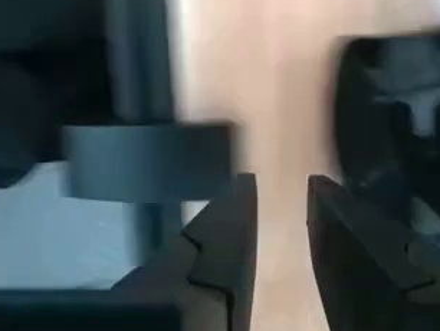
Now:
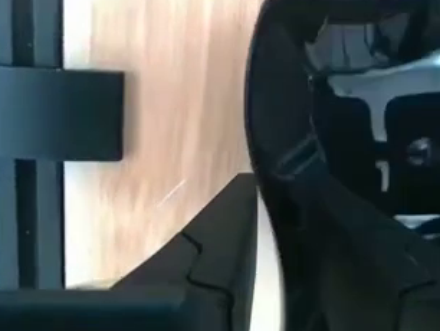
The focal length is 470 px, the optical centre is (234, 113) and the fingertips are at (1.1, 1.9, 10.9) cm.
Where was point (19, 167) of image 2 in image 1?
[146, 208]
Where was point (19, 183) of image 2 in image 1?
[146, 220]
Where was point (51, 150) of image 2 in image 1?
[173, 192]
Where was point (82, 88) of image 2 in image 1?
[196, 139]
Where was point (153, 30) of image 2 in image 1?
[251, 82]
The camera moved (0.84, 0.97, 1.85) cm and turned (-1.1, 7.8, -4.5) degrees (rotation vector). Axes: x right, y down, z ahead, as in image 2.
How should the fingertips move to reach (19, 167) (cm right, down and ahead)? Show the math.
Same point in image 1: (146, 208)
Lens distortion: small
With the camera's turn undone = (146, 208) rotated by (1.1, -7.8, 4.5) degrees = (71, 192)
Shift in x = 71 − 19 = 52 px
Pixels from centre = 71 − 234 = -163 px
Depth = (focal length × move right − pixels from centre × move ahead) / shift = (470 × 0.84 − (-163) × 1.85) / 52 = (394.8 − (-301.55)) / 52 = 696.35 / 52 = 13.4 cm
Right of the camera = (x − centre x) × depth / focal length = (19 − 234) × 13.4 / 470 = -6.1 cm
Down from the camera = (y − centre y) × depth / focal length = (167 − 113) × 13.4 / 470 = 1.5 cm
Offset = (right, down, depth) − fingertips = (-6.1, 1.5, 13.4) − (1.1, 1.9, 10.9) = (-7.2, -0.4, 2.5) cm
Between the fingers? no
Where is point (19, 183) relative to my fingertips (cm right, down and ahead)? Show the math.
Same point in image 1: (146, 220)
Lens distortion: small
With the camera's turn undone = (146, 220) rotated by (1.1, -7.8, 4.5) degrees = (70, 204)
Shift in x = 70 − 19 = 51 px
Pixels from centre = 70 − 234 = -164 px
Depth = (focal length × move right − pixels from centre × move ahead) / shift = (470 × 0.84 − (-164) × 1.85) / 51 = (394.8 − (-303.4)) / 51 = 698.2 / 51 = 13.7 cm
Right of the camera = (x − centre x) × depth / focal length = (19 − 234) × 13.7 / 470 = -6.3 cm
Down from the camera = (y − centre y) × depth / focal length = (183 − 113) × 13.7 / 470 = 2.0 cm
Offset = (right, down, depth) − fingertips = (-6.3, 2.0, 13.7) − (1.1, 1.9, 10.9) = (-7.4, 0.1, 2.8) cm
Between the fingers? no
